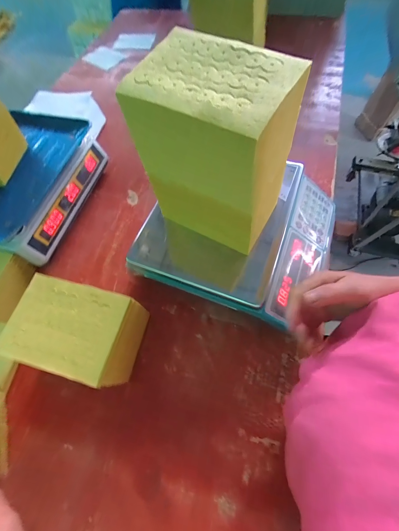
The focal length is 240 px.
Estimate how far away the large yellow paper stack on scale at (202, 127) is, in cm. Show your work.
Edges: (225, 38), (178, 224)
Real size ≈ 25.7 cm
Size in the image = sqrt((225 - 178)^2 + (224 - 38)^2) = 192 px
Distance from the camera = focal length * real size / size in the image = 240 * 25.7 / 192 = 32.1 cm
